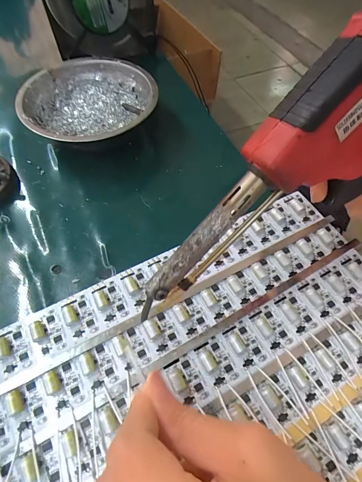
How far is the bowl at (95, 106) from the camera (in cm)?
29.3
